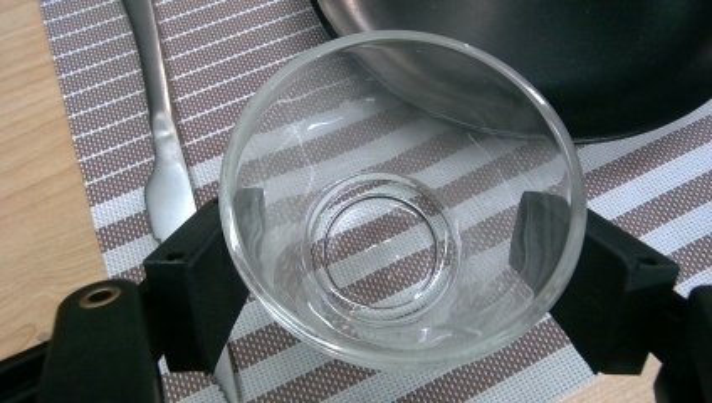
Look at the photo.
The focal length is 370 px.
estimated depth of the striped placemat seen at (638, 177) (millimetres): 163
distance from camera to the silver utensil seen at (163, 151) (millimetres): 167
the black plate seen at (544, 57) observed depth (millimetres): 177
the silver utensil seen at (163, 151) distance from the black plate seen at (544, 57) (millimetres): 187
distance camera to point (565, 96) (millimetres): 164
